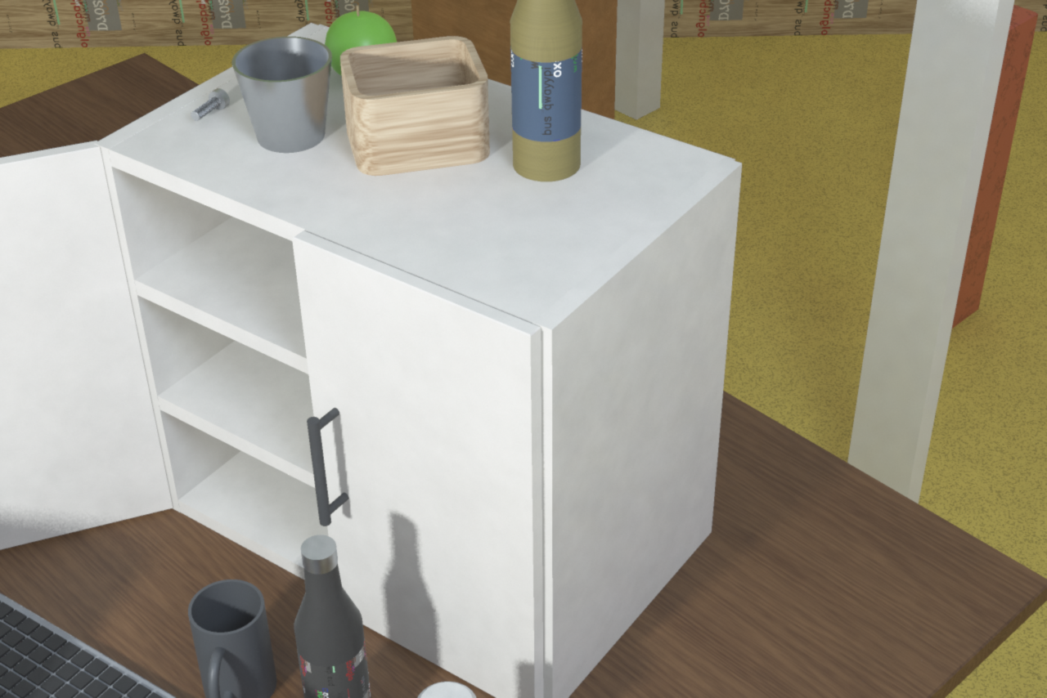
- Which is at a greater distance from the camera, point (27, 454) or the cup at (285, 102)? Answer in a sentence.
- Point (27, 454) is the more distant one.
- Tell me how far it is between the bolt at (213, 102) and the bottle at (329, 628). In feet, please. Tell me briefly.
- approx 1.6 feet
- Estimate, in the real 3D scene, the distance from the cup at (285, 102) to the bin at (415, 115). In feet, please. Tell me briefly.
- Straight line: 0.4 feet.
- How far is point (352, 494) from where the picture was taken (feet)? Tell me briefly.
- Close to 4.8 feet.
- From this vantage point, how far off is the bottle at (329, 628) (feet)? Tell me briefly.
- About 4.4 feet.
